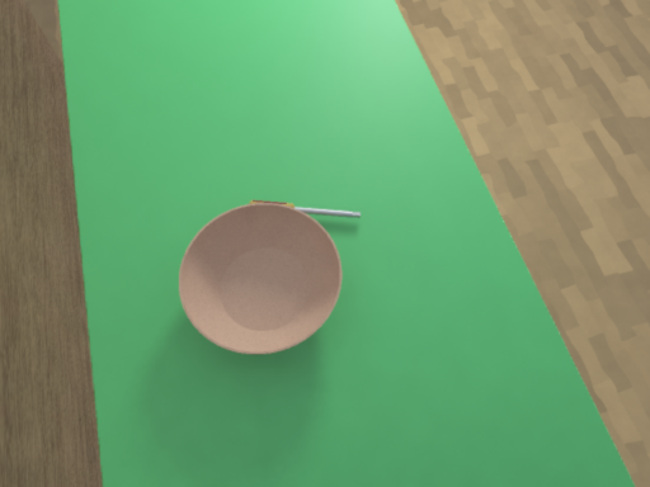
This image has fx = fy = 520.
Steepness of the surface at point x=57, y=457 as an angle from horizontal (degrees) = 90 deg
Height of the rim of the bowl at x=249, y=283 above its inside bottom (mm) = 44 mm
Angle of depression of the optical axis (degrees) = 64 deg
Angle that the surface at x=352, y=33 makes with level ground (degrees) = 0 deg
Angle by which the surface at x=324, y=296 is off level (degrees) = 49 deg
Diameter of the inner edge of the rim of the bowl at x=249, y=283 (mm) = 172 mm
